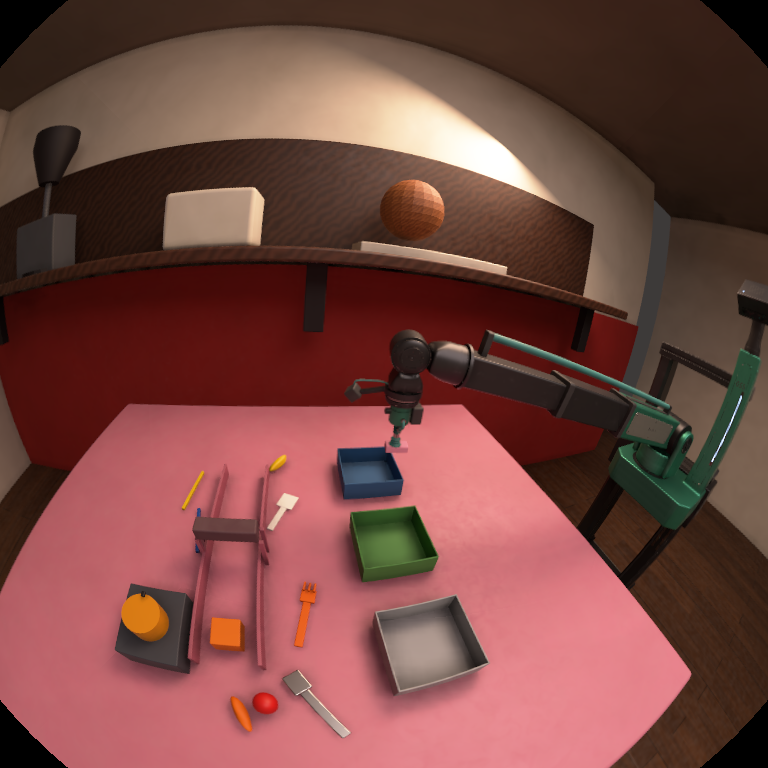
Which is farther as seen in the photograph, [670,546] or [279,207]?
[670,546]

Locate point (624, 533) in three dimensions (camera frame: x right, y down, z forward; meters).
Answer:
(1.634, 1.016, 1.392)

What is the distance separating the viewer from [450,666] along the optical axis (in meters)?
0.305

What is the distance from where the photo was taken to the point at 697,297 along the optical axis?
172.4 centimetres

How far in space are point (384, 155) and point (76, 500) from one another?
166.1cm

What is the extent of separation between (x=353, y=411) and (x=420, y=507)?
0.475 meters

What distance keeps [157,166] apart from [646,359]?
4349mm

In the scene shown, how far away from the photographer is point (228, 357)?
1279 millimetres

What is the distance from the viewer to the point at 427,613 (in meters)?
0.400

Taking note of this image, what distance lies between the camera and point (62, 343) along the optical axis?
952mm

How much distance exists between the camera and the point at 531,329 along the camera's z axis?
1.626 m

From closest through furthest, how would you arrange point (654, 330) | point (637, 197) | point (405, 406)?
point (405, 406)
point (637, 197)
point (654, 330)

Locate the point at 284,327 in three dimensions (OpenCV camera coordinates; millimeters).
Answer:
(-452, -257, 1295)

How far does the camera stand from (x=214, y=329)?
1209mm

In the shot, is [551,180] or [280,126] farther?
[551,180]

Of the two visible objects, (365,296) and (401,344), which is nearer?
(401,344)

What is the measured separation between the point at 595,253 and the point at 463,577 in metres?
2.101

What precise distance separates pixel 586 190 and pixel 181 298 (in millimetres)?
2416

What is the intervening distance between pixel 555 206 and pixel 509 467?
1.542m

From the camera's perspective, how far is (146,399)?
1.232 meters

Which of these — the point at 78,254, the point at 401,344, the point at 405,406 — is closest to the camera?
the point at 401,344

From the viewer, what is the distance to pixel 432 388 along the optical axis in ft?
5.308

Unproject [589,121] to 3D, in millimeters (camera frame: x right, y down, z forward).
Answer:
(1356, -1732, 1087)
